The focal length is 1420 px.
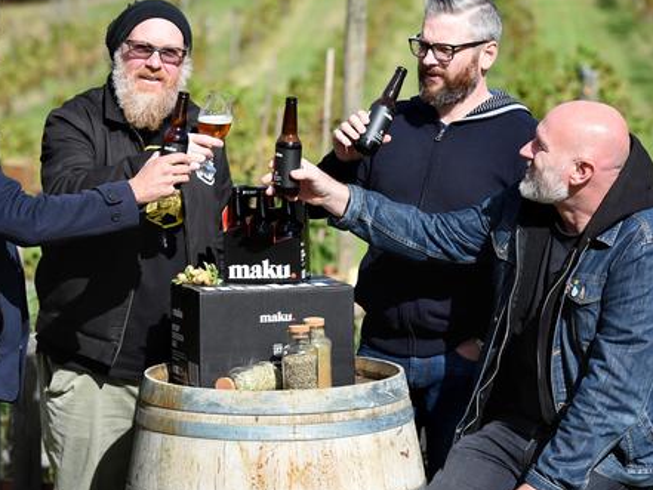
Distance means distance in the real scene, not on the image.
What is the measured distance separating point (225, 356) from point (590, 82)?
788 cm

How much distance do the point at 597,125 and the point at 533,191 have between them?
0.83 ft

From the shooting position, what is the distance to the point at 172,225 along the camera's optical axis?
458 cm

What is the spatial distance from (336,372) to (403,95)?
14936mm

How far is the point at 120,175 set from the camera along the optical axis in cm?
435

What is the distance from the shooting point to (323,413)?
386 centimetres

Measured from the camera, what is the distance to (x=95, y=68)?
28.6 m

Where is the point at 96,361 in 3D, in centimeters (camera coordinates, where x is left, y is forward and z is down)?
(74, 454, 38)

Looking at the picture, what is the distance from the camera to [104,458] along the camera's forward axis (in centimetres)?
464

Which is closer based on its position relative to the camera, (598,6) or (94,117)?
(94,117)

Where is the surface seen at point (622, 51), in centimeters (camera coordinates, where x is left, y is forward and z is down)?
(-562, 2711, -368)

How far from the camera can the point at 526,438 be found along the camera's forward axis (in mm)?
4190

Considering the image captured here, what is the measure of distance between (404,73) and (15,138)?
1188cm

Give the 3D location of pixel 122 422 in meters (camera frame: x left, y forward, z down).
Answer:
(0.67, 4.65, 0.58)

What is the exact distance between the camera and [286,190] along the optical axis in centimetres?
426

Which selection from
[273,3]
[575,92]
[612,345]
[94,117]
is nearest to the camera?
[612,345]

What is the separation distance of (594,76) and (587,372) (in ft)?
26.3

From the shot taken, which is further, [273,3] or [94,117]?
[273,3]

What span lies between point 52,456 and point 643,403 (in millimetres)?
1963

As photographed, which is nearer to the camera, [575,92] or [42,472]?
[42,472]

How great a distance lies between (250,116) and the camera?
505 inches

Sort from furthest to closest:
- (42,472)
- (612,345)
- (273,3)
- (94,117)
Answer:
(273,3)
(42,472)
(94,117)
(612,345)

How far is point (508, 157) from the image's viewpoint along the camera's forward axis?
4578 mm
